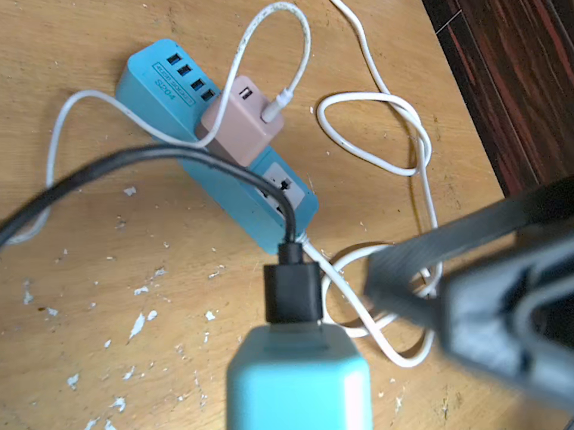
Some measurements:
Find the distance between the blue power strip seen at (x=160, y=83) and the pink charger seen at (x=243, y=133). Roughly 7.0 cm
